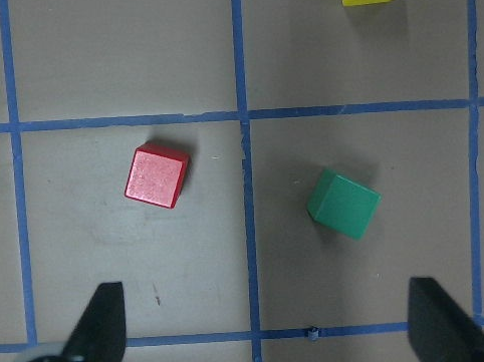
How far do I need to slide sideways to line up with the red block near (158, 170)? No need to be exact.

Looks like 8 cm left.

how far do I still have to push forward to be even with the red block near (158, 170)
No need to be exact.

Roughly 28 cm.

